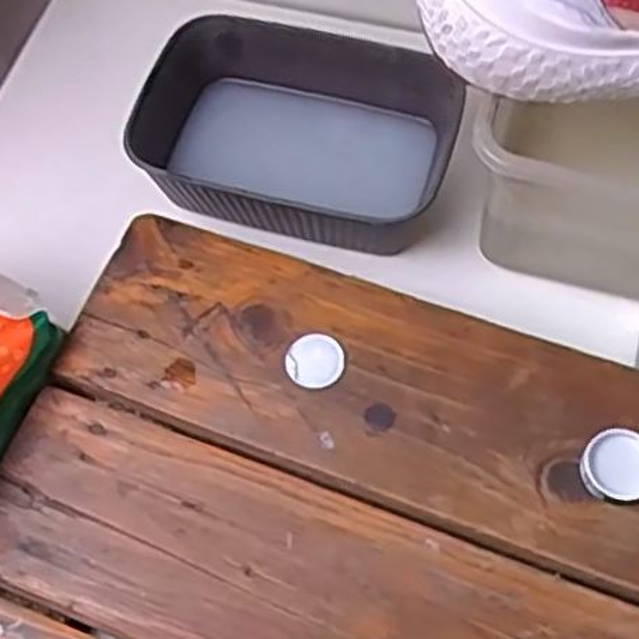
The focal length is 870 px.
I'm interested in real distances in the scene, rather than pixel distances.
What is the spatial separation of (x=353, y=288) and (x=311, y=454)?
8.7 cm

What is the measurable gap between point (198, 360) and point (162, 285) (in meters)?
0.047

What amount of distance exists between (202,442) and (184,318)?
0.064 metres

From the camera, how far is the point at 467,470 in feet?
1.234

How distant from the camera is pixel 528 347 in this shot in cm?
40.4

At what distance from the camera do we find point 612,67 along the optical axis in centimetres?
35.8

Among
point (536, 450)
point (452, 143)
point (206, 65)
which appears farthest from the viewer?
point (206, 65)

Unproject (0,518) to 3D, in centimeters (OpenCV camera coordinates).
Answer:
(-14.2, 8.9, 38.2)

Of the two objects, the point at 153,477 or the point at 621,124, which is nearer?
the point at 153,477

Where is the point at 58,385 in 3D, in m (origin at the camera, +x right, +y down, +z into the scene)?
(-0.124, 0.032, 0.411)

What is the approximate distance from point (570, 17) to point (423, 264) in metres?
0.167

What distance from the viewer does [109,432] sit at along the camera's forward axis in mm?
396

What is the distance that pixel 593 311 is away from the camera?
457 millimetres

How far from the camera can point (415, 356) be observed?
1.325ft

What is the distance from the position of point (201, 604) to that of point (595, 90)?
27.2 centimetres

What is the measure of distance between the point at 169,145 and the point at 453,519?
0.279 metres

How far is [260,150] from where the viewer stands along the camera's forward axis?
51.6 centimetres

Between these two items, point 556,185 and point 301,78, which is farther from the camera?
point 301,78

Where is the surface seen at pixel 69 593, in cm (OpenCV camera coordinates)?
(-10.7, 11.7, 36.5)

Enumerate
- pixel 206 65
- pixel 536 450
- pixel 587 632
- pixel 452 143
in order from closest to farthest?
pixel 587 632
pixel 536 450
pixel 452 143
pixel 206 65

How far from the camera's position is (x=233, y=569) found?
0.363 m

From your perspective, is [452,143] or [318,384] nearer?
[318,384]

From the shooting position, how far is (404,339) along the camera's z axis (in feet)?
1.338
